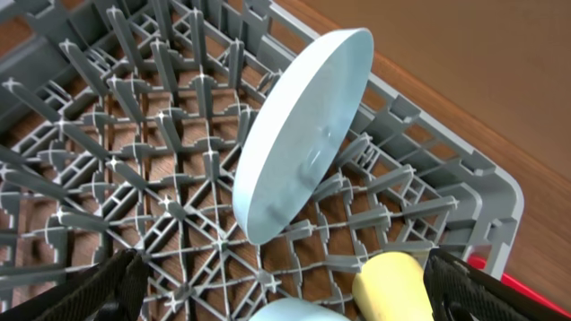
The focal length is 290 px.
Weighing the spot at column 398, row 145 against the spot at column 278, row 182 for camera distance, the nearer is the spot at column 278, row 182.
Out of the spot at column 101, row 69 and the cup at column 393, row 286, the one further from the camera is the spot at column 101, row 69.
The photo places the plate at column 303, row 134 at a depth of 0.278 m.
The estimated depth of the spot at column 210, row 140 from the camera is 0.317 m.
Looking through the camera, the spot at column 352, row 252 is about 0.334 m away.
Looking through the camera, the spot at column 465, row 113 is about 0.441 m away.
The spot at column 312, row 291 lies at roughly 0.313 m from the camera.
